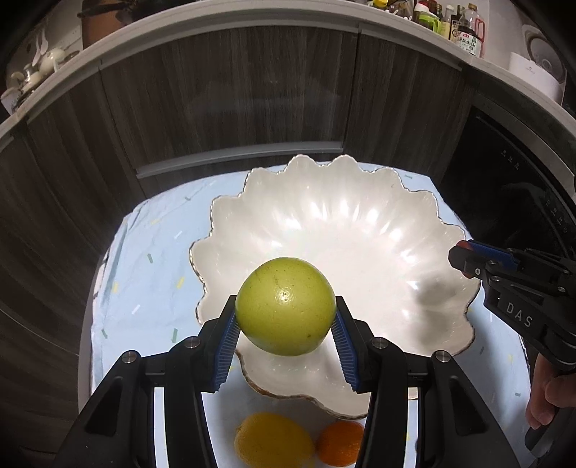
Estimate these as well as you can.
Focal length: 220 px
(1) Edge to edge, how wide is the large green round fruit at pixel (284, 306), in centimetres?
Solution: around 4.2 cm
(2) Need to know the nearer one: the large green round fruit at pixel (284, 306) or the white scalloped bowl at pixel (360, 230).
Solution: the large green round fruit
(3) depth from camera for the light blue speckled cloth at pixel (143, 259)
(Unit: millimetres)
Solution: around 245 mm
